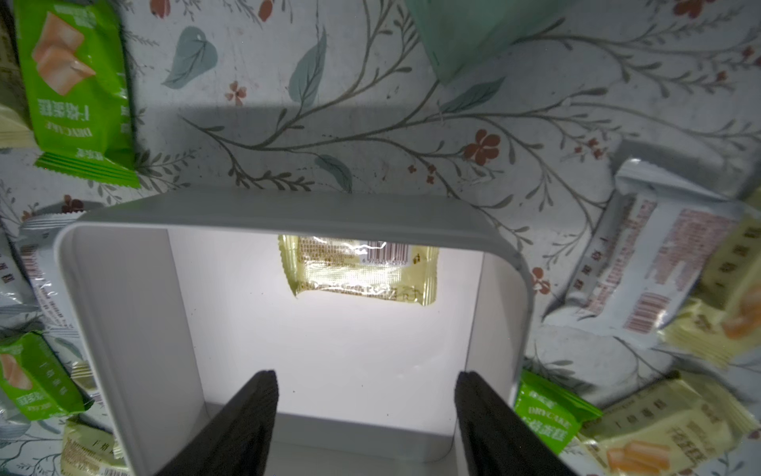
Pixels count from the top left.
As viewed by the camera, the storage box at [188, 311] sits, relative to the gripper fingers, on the left.
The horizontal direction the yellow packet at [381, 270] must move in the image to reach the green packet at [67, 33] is left.
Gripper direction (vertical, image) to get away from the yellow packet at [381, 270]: down.
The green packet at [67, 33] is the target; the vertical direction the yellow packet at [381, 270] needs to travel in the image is up.
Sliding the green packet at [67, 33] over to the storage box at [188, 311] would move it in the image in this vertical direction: down.
